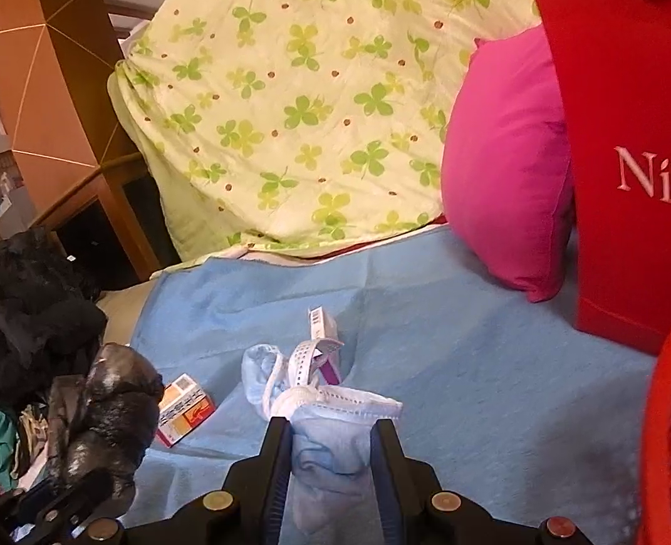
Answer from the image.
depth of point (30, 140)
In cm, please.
96.2
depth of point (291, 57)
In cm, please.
96.4
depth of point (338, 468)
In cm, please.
11.5
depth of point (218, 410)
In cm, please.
44.7
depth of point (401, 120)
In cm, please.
94.5
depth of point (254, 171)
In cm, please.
101.9
